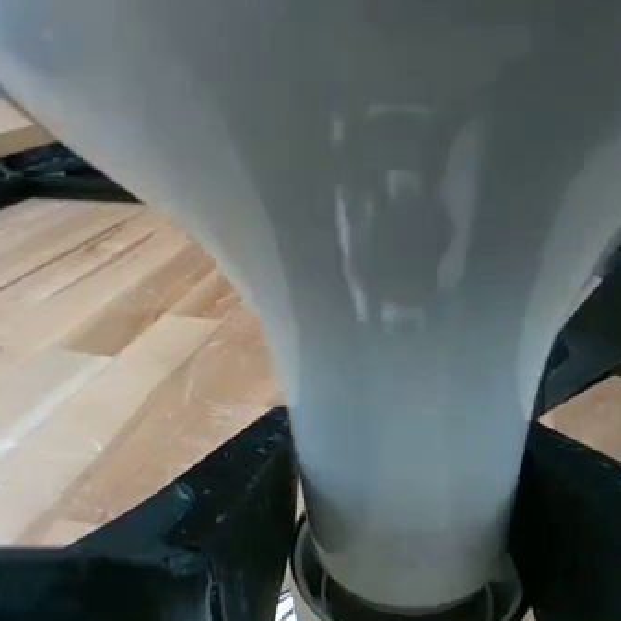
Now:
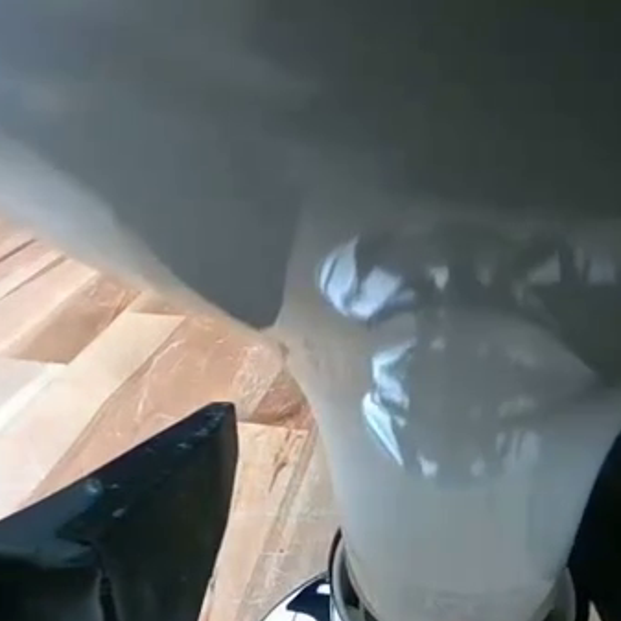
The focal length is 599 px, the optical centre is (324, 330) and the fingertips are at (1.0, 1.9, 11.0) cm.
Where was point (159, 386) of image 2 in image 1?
[203, 378]
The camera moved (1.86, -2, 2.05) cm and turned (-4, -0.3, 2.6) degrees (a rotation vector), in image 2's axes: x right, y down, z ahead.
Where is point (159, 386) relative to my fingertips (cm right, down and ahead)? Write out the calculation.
Same point in image 1: (203, 378)
Lens distortion: small
Corrected for the turn = (203, 378) rotated by (4, 0.3, -2.6) degrees = (208, 341)
Disparity in x = 208 - 159 = 49 px
Pixels from centre = 208 - 324 = -116 px
Depth = (focal length × move right - pixels from centre × move ahead) / disparity = (599 × 1.86 - (-116) × 2.05) / 49 = (1114.14 - (-237.8)) / 49 = 1351.94 / 49 = 27.6 cm
Right of the camera = (x - centre x) × depth / focal length = (159 - 324) × 27.6 / 599 = -7.6 cm
Down from the camera = (y - centre y) × depth / focal length = (386 - 330) × 27.6 / 599 = 2.6 cm
Offset = (right, down, depth) - fingertips = (-7.6, 2.6, 27.6) - (1.0, 1.9, 11.0) = (-8.6, 0.7, 16.6) cm
Would the fingertips close on that exact spot? no
